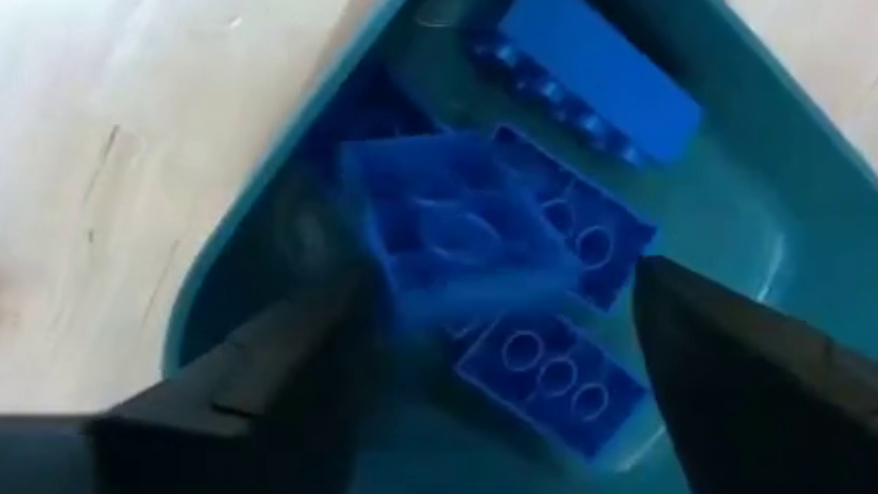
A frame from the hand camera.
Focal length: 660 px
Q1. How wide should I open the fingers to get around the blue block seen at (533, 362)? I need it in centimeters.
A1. Approximately 3.1 cm

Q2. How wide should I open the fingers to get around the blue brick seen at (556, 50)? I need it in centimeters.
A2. Approximately 2.7 cm

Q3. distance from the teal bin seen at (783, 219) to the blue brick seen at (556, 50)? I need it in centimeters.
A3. Approximately 12.1 cm

